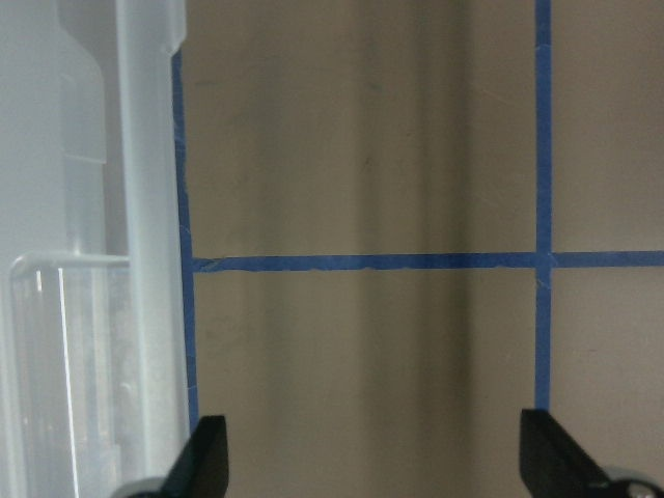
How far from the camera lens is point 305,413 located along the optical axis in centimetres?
33.0

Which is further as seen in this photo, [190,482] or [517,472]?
[517,472]

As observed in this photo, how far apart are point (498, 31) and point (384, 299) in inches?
7.35

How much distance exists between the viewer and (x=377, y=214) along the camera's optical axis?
1.043 ft

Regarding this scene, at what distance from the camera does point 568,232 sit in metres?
0.314

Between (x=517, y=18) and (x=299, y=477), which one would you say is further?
(x=299, y=477)

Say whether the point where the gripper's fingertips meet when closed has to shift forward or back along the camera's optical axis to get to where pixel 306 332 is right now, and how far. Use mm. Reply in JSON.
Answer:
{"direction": "forward", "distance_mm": 166}

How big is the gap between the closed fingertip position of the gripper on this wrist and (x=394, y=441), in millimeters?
187

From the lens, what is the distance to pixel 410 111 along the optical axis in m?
0.312

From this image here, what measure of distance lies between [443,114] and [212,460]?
25.4cm

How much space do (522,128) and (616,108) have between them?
0.061 meters

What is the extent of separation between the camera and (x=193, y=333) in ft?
1.078

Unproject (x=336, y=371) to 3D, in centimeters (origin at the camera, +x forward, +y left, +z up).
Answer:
(32.7, -0.2, -8.3)

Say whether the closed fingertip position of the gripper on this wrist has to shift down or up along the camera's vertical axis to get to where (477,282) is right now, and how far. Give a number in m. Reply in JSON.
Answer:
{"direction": "up", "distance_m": 0.035}

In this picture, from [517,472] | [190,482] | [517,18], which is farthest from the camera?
[517,472]

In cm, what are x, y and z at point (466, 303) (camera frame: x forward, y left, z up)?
(32.0, -8.8, -3.6)

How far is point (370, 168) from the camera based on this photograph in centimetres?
31.6

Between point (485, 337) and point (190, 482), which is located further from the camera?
point (485, 337)

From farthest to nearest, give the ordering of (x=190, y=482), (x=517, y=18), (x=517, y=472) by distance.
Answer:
(x=517, y=472) > (x=517, y=18) > (x=190, y=482)

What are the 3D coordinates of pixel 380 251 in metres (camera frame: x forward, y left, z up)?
(0.320, -0.031, -0.002)

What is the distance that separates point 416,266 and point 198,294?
147 mm

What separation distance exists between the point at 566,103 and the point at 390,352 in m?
0.198

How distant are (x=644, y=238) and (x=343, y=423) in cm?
23.3

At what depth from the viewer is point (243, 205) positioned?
32.1 centimetres

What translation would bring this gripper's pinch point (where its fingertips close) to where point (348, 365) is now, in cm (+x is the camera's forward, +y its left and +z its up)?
(16.6, 0.2, -2.1)

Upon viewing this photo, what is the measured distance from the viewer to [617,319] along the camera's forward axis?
0.317 m

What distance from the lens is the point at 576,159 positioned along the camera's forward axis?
0.311 m
